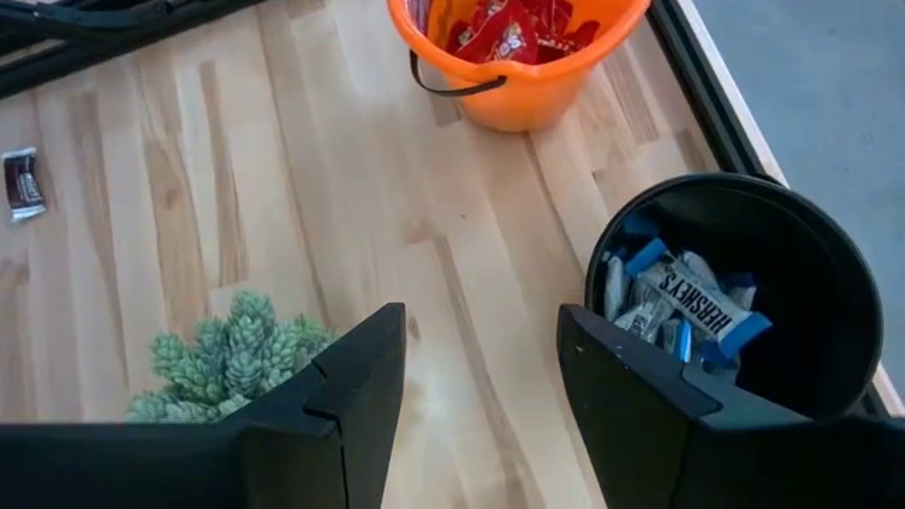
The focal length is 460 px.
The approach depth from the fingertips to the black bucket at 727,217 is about 17.6cm.
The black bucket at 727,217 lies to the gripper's right.
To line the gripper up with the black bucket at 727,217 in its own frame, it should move 15.9cm right and 2.2cm down.
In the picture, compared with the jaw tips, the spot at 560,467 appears lower.
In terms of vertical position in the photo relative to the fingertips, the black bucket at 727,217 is further up.
